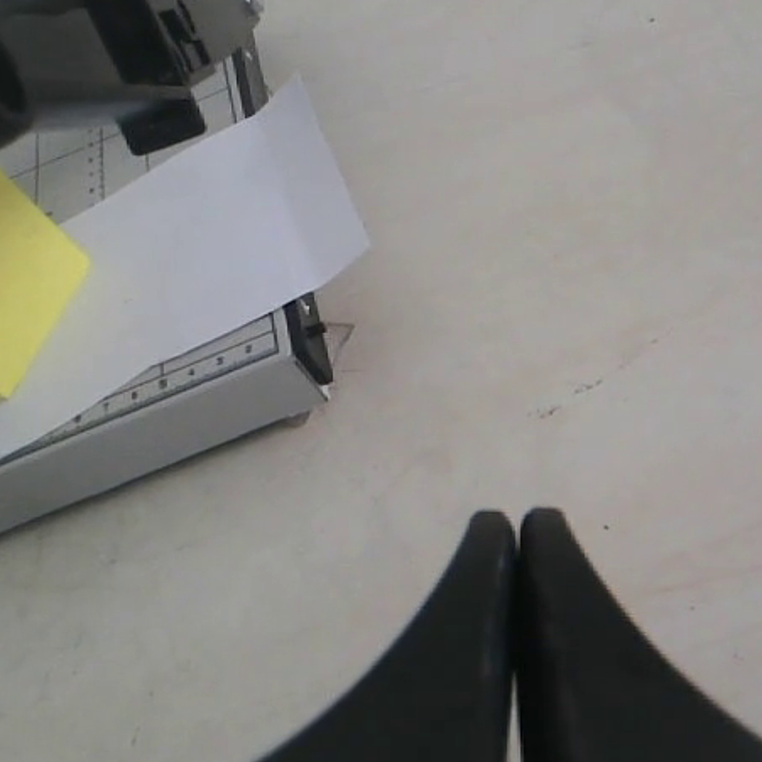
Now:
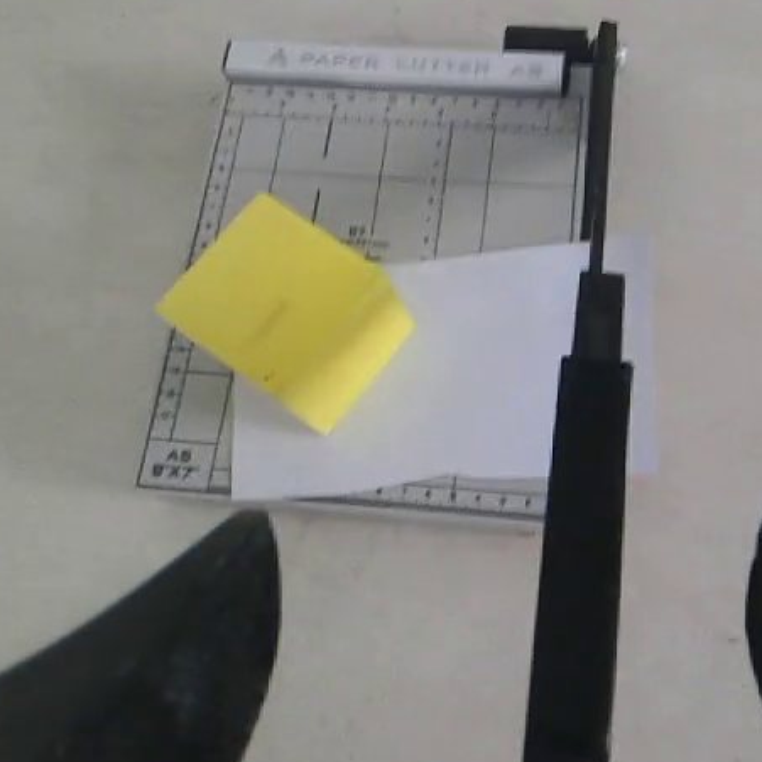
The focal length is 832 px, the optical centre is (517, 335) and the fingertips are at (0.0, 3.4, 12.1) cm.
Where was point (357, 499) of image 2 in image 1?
[53, 438]
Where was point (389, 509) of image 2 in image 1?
[91, 431]
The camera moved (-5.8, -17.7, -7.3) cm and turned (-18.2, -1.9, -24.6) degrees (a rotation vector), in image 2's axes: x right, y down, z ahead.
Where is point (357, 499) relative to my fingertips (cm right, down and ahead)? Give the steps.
Match in image 1: (53, 438)
Lens distortion: small
Corrected for the turn = (53, 438) rotated by (18.2, 1.9, 24.6) degrees = (123, -26)
Disparity in y = -26 − 499 = -525 px
Pixels from centre = -26 − 335 = -361 px
Depth = (focal length × move down − pixels from centre × move ahead) / disparity = (832 × (-17.7) − (-361) × (-7.3)) / (-525) = (-14726.4 − 2635.3) / (-525) = -17361.7 / (-525) = 33.1 cm
Right of the camera = (x − centre x) × depth / focal length = (357 − 517) × 33.1 / 832 = -6.4 cm
Down from the camera = (y − centre y) × depth / focal length = (499 − 335) × 33.1 / 832 = 6.5 cm
Offset = (right, down, depth) − fingertips = (-6.4, 6.5, 33.1) − (0.0, 3.4, 12.1) = (-6.4, 3.1, 21.0) cm
Between the fingers? no
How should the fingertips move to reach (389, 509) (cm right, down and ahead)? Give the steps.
Match in image 1: (91, 431)
Lens distortion: small
Corrected for the turn = (91, 431) rotated by (18.2, 1.9, 24.6) degrees = (161, -16)
Disparity in y = -16 − 509 = -525 px
Pixels from centre = -16 − 335 = -351 px
Depth = (focal length × move down − pixels from centre × move ahead) / disparity = (832 × (-17.7) − (-351) × (-7.3)) / (-525) = (-14726.4 − 2562.3) / (-525) = -17288.7 / (-525) = 32.9 cm
Right of the camera = (x − centre x) × depth / focal length = (389 − 517) × 32.9 / 832 = -5.1 cm
Down from the camera = (y − centre y) × depth / focal length = (509 − 335) × 32.9 / 832 = 6.9 cm
Offset = (right, down, depth) − fingertips = (-5.1, 6.9, 32.9) − (0.0, 3.4, 12.1) = (-5.1, 3.5, 20.8) cm
Between the fingers? no
